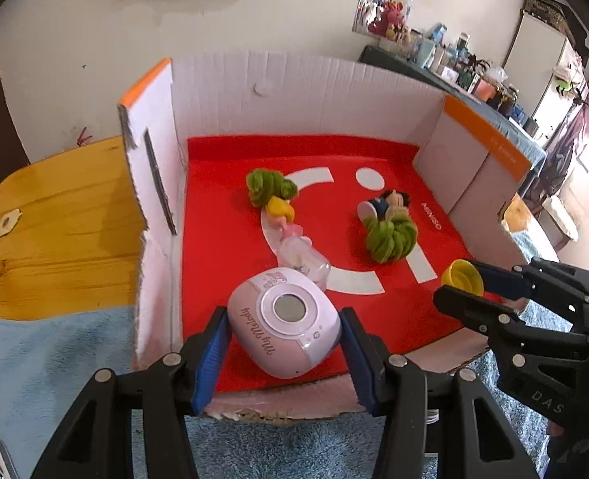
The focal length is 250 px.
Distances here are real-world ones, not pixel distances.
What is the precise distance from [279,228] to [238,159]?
93 millimetres

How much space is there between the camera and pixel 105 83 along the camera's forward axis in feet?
2.263

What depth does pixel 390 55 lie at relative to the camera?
0.812 meters

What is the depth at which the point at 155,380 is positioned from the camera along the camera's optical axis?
60 mm

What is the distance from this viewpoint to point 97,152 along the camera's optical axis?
22.8 cm

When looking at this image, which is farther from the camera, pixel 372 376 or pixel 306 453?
pixel 306 453

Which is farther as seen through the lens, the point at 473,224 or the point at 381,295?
the point at 473,224

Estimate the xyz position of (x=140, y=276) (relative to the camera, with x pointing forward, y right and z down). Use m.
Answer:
(0.098, -0.071, 0.016)

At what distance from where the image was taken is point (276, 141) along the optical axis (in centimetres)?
22.2

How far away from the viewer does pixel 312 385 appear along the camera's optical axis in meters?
0.118

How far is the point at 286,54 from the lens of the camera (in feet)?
0.536

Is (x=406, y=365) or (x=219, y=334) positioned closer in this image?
(x=406, y=365)

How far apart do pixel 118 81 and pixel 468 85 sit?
1652 millimetres

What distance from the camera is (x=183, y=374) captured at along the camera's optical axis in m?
0.068

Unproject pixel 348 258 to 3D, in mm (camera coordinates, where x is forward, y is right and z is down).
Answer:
(179, 40, 14)

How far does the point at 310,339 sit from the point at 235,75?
195 mm

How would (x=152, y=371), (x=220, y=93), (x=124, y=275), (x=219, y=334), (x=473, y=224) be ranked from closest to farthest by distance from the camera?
(x=152, y=371) < (x=219, y=334) < (x=124, y=275) < (x=220, y=93) < (x=473, y=224)

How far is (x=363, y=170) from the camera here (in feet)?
0.817

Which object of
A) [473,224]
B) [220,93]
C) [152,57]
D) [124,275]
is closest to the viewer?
[124,275]

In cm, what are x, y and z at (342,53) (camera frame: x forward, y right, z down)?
(94.8, 24.1, -90.3)

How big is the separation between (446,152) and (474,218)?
79 mm

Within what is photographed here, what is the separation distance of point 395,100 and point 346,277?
0.186 metres

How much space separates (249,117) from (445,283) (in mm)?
200
